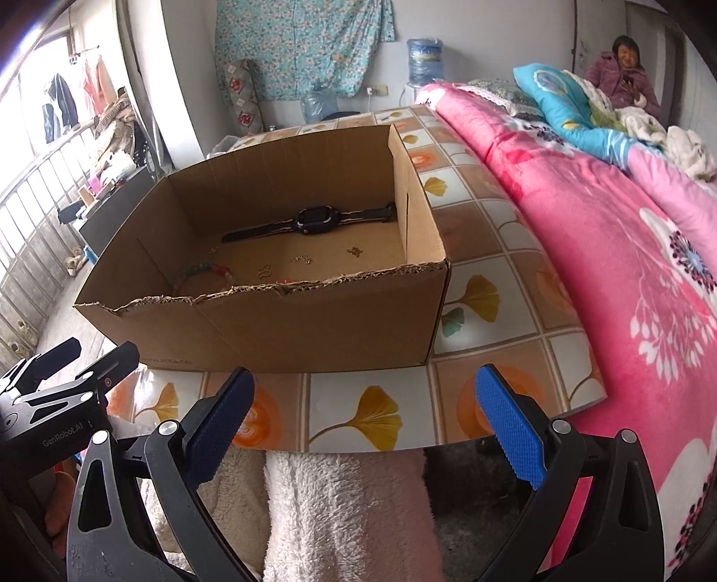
What's the range from the camera to the spot at x=283, y=228?

329 mm.

Check: the spot at x=281, y=417 nearer than 300 mm to camera?

Yes.

Range to the spot at x=416, y=73?

1455 mm.

camera to the spot at x=289, y=160 distance pls

287 mm.

how far away is the spot at x=395, y=436 from the camera in this shot

179 mm.

What is the depth value of the spot at x=590, y=290?

215 mm.

Estimate the real-world distance between the spot at x=395, y=436 and the spot at x=289, y=160.

302 mm.

